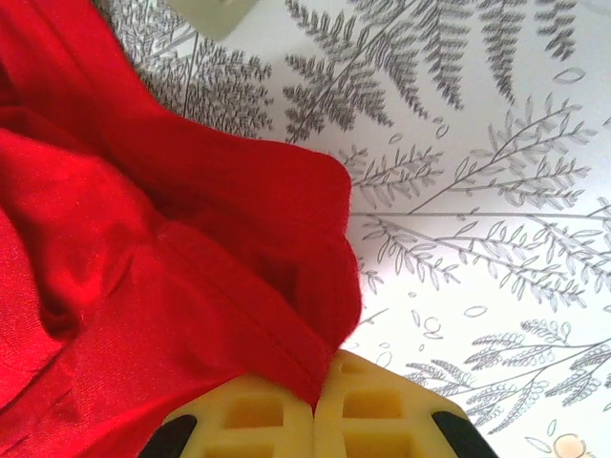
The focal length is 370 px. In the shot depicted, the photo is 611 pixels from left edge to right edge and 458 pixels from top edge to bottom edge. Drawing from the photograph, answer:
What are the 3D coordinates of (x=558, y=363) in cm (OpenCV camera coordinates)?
(9.2, 5.0, 13.6)

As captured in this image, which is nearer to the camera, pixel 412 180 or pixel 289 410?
pixel 289 410

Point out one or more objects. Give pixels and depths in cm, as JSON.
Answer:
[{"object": "red t-shirt", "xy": [143, 239], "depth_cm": 14.5}]

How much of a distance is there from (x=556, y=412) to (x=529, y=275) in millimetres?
53

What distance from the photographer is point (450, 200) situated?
13.8cm

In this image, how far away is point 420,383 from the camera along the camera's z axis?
144 millimetres

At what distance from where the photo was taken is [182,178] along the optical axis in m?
0.143

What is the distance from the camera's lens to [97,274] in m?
0.154

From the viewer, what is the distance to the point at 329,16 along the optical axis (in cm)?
13.9

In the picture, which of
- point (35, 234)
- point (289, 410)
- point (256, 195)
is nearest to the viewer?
point (289, 410)

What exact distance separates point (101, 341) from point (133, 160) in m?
0.073

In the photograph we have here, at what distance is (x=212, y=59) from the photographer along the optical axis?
0.481 feet

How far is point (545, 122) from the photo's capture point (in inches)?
5.18

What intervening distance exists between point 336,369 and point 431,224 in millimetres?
78

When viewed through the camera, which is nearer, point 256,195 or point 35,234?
point 256,195

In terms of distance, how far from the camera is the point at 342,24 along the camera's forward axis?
0.139 meters

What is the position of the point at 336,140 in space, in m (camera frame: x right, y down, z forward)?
(0.011, -0.033, 0.142)
